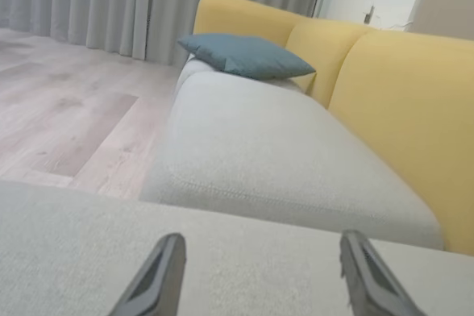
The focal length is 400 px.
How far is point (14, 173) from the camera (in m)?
1.164
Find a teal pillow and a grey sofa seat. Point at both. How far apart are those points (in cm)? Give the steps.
Teal pillow: at (244, 56), depth ≈ 163.7 cm
Grey sofa seat: at (262, 159), depth ≈ 72.5 cm
Offset in the image plane ≈ 55.1 cm
Depth offset = 163.7 − 72.5 = 91.2 cm
Distance = √(offset in the image plane² + depth offset²) = √(55.1² + 91.2²) = 106.6 cm
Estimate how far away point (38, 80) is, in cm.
209.5
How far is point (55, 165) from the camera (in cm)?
127.7
